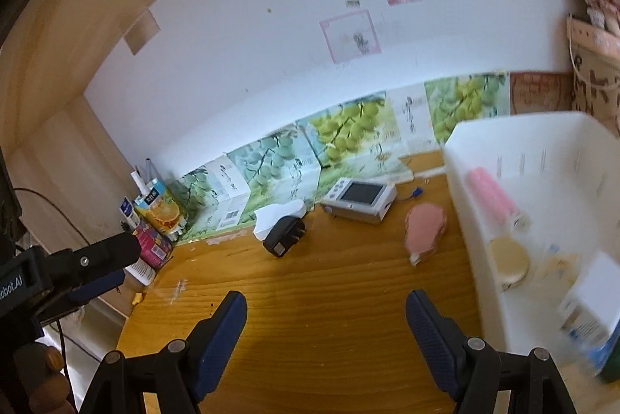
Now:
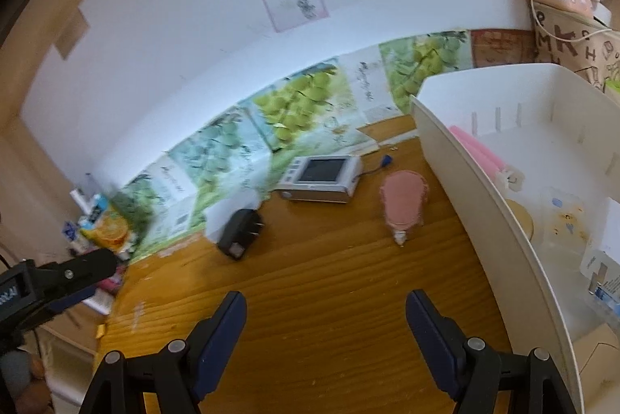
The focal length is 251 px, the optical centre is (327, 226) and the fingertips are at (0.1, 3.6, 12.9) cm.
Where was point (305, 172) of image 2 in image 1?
[346, 193]
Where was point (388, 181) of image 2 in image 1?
[414, 210]
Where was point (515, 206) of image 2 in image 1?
[513, 248]
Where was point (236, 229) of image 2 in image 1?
[281, 232]
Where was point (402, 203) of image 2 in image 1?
[422, 232]
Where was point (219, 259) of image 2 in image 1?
[263, 255]
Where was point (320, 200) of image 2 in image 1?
[355, 218]
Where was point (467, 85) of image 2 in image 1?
[495, 132]
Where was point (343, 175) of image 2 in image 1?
[378, 200]
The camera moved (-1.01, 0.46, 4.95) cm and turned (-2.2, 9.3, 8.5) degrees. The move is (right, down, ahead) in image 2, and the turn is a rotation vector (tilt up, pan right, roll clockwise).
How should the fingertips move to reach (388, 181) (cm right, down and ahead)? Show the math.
Match in image 1: (414, 210)
Lens distortion: too large to triangulate
Estimated depth ≈ 24.2 cm
Right of the camera ≈ 6.1 cm
Down from the camera ≈ -4.5 cm
From the fingertips = (right, down, depth) − fingertips = (6.1, -4.5, 24.2) − (0.1, 3.6, 12.9) = (6.0, -8.1, 11.3) cm
Between the fingers? no
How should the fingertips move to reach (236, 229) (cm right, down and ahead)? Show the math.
Match in image 1: (281, 232)
Lens distortion: small
Corrected for the turn = (281, 232) rotated by (2.2, -9.3, -8.5) degrees = (238, 233)
Shift in y = 233 − 229 = 4 px, too small to triangulate
Estimated depth ≈ 26.9 cm
Right of the camera ≈ -10.2 cm
Down from the camera ≈ 0.3 cm
From the fingertips = (right, down, depth) − fingertips = (-10.2, 0.3, 26.9) − (0.1, 3.6, 12.9) = (-10.3, -3.3, 14.0) cm
Between the fingers? no
